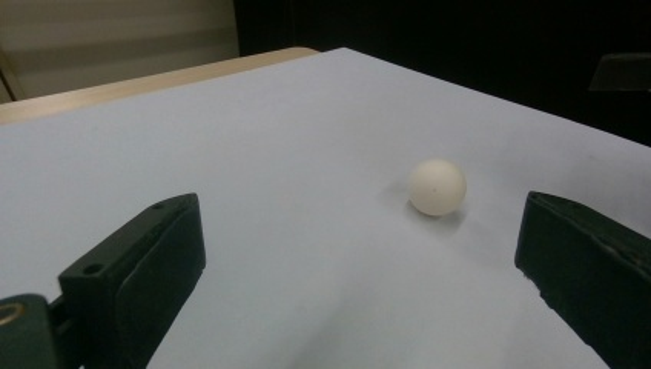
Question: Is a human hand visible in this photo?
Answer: No, there is no human hand visible in this photo.

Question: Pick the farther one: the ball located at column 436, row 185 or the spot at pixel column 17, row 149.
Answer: The spot at pixel column 17, row 149.

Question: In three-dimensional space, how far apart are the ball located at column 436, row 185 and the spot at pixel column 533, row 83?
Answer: 0.620 m.

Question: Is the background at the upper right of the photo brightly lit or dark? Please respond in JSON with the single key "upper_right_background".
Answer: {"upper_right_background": "dark"}

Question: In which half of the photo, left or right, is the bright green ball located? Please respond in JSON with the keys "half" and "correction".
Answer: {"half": "right", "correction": "The ball is off-white, not bright green."}

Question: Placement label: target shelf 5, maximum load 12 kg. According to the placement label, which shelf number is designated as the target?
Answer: The designated target is shelf 5.

